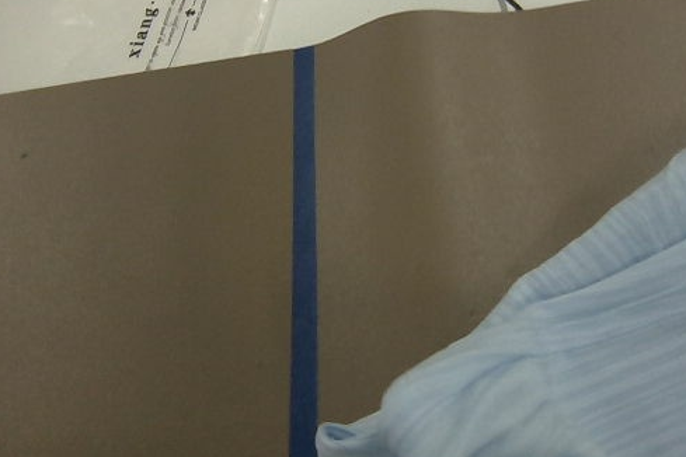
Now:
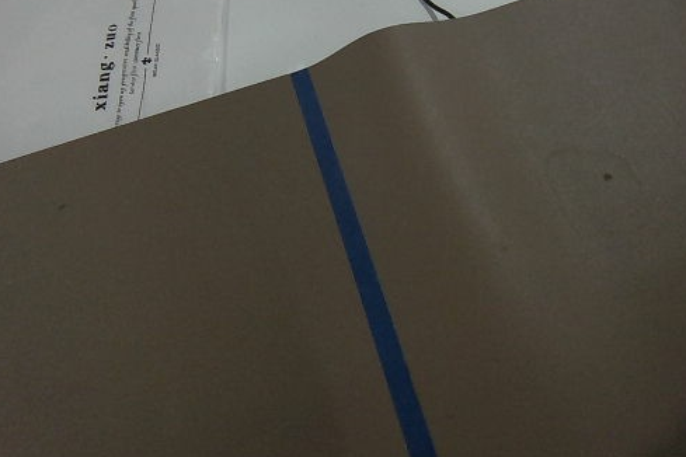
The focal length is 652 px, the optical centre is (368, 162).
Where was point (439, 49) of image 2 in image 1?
[467, 45]
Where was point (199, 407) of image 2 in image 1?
[89, 406]
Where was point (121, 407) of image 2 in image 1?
[14, 385]
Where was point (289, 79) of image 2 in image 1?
[292, 54]
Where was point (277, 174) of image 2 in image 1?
[246, 159]
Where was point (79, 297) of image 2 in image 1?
[11, 254]
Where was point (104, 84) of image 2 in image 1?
[144, 31]
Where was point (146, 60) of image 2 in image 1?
[190, 12]
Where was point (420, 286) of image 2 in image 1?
[364, 326]
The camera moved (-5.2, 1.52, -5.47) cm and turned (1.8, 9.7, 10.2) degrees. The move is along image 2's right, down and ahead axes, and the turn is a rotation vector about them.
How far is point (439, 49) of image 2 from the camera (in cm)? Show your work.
Same point in image 1: (467, 45)
Lens distortion: small
Without the rotation = (467, 45) rotated by (-1.8, -9.7, -10.2) degrees = (336, 61)
Shift in x = 336 − 439 = -103 px
Pixels from centre = 336 − 368 = -32 px
Depth = (focal length × move right − pixels from centre × move ahead) ÷ shift = (652 × (-5.2) − (-32) × (-5.47)) ÷ (-103) = (-3390.4 − 175.04) ÷ (-103) = -3565.44 ÷ (-103) = 34.6 cm
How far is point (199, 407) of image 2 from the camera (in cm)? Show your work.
Same point in image 1: (89, 406)
Lens distortion: small
Without the rotation = (89, 406) rotated by (-1.8, -9.7, -10.2) degrees = (-1, 513)
Shift in x = -1 − 199 = -200 px
Pixels from centre = -1 − 368 = -369 px
Depth = (focal length × move right − pixels from centre × move ahead) ÷ shift = (652 × (-5.2) − (-369) × (-5.47)) ÷ (-200) = (-3390.4 − 2018.43) ÷ (-200) = -5408.83 ÷ (-200) = 27.0 cm
